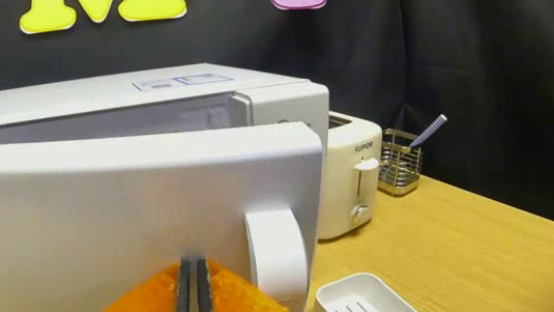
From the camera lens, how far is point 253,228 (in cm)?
13.6

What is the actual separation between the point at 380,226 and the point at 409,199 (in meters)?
0.11

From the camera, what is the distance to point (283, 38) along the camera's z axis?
29.24 inches

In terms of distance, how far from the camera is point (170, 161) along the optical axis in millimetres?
122

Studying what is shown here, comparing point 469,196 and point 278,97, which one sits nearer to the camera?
point 278,97

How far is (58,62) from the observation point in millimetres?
492

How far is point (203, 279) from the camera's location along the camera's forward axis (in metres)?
0.12

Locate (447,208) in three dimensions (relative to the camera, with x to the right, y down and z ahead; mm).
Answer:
(287, 104, 493)

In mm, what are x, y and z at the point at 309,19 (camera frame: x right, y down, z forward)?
(94, -384, 769)

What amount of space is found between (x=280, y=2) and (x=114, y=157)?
722 mm

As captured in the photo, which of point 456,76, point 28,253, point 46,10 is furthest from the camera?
point 456,76

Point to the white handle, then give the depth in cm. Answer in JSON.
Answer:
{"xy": [275, 255], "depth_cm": 12.8}

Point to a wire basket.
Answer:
[400,162]

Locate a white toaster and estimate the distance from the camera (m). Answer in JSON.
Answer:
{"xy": [353, 171], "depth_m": 0.386}

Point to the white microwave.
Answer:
(83, 101)

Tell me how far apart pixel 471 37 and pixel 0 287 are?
3.893 feet

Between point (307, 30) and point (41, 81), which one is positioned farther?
point (307, 30)

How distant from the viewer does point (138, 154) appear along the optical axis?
11.9cm

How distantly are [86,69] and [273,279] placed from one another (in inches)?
23.12

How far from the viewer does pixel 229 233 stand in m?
0.14

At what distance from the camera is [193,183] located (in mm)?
128
